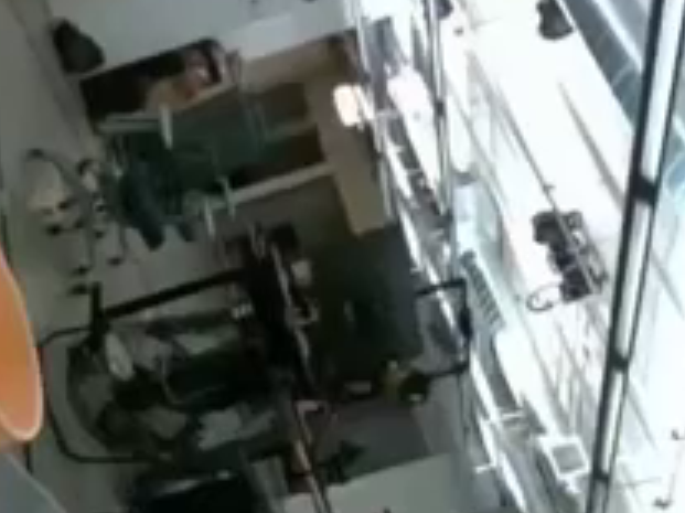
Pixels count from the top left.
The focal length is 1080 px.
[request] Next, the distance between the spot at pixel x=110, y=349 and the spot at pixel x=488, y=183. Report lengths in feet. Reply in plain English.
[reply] The estimated distance from the spot at pixel x=488, y=183 to the spot at pixel x=110, y=349 is 5.8 ft.
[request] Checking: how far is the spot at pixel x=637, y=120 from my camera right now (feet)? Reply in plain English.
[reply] The camera sees the spot at pixel x=637, y=120 at a depth of 14.1 ft.
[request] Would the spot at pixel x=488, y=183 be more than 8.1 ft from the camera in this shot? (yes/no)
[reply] yes
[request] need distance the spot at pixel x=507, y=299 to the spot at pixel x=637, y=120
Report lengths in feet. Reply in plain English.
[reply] The distance separating the spot at pixel x=507, y=299 and the spot at pixel x=637, y=120 is roughly 2.9 ft.
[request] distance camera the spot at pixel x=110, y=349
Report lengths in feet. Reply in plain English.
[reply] The camera is separated from the spot at pixel x=110, y=349 by 14.6 ft.
